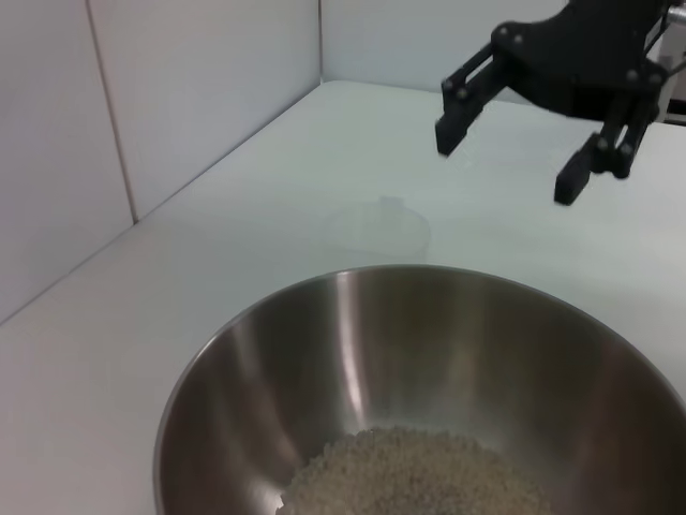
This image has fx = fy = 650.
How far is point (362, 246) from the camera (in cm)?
53.9
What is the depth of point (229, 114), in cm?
67.0
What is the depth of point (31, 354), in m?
0.441
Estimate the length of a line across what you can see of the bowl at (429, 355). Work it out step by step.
Real size ≈ 22.0 cm
Opposite edges: (174, 390), (673, 390)
Size in pixels = 673 − 174 = 499 px
